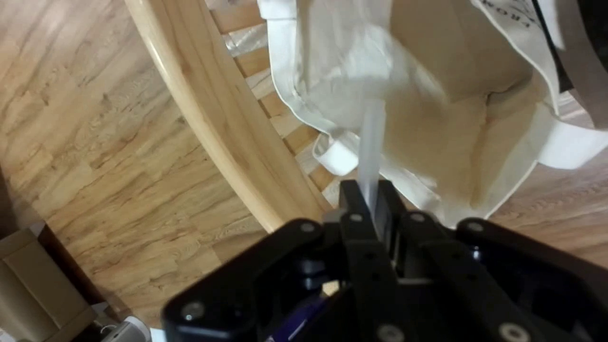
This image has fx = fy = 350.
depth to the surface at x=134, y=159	1.781 m
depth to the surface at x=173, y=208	1.844 m
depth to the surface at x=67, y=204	2.228 m
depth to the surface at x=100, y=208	2.108 m
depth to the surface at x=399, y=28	0.584 m
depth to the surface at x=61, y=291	2.608 m
